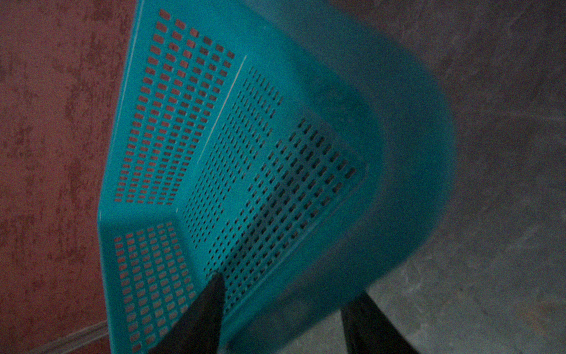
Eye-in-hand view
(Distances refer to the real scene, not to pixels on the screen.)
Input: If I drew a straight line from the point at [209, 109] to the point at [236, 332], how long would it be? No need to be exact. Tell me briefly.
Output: Roughly 23 centimeters.
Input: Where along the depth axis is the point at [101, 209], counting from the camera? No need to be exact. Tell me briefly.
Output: 26 centimeters from the camera.
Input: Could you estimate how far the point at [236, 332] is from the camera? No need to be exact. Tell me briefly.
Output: It's about 8 centimeters away.
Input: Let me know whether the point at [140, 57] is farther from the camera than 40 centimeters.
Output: no
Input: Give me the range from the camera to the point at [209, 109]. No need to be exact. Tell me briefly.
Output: 25 centimeters, roughly.
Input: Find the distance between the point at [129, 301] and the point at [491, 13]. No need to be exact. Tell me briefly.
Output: 39 centimeters or so.
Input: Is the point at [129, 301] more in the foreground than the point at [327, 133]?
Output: no
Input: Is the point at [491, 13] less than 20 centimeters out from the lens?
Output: yes
